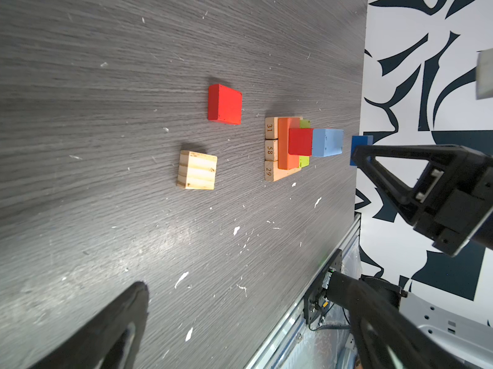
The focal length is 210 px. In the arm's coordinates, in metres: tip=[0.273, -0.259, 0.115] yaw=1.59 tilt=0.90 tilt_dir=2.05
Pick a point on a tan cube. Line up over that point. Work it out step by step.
Tan cube: at (196, 177)
Going straight down, the gripper lands at: (145, 235)
Error right in the image ≈ 0.038 m
Error up in the image ≈ 0.040 m
Image right, in the arm's axes = (cos(yaw), sin(yaw)) = (cos(1.59), sin(1.59)) = (-0.019, 1.000)
Image up, in the arm's axes = (-sin(yaw), cos(yaw)) = (-1.000, -0.019)
Move = error right · image right + error up · image up = 0.038 · (-0.019, 1.000) + 0.040 · (-1.000, -0.019) = (-0.041, 0.037) m
New position = tip + move = (0.273, -0.259) + (-0.041, 0.037) = (0.232, -0.222) m
Distance to move = √((-0.041)² + 0.037²) = 0.055 m
Lined up before the move (within 0.02 m)? 0.055 ≥ 0.02, so no
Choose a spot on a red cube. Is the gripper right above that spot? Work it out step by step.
Red cube: at (224, 101)
Going straight down, the gripper lands at: (145, 235)
Error right in the image ≈ 0.067 m
Error up in the image ≈ 0.102 m
Image right, in the arm's axes = (cos(yaw), sin(yaw)) = (cos(1.59), sin(1.59)) = (-0.019, 1.000)
Image up, in the arm's axes = (-sin(yaw), cos(yaw)) = (-1.000, -0.019)
Move = error right · image right + error up · image up = 0.067 · (-0.019, 1.000) + 0.102 · (-1.000, -0.019) = (-0.103, 0.065) m
New position = tip + move = (0.273, -0.259) + (-0.103, 0.065) = (0.170, -0.194) m
Distance to move = √((-0.103)² + 0.065²) = 0.122 m
Lined up (within 0.02 m)? 0.122 ≥ 0.02, so no
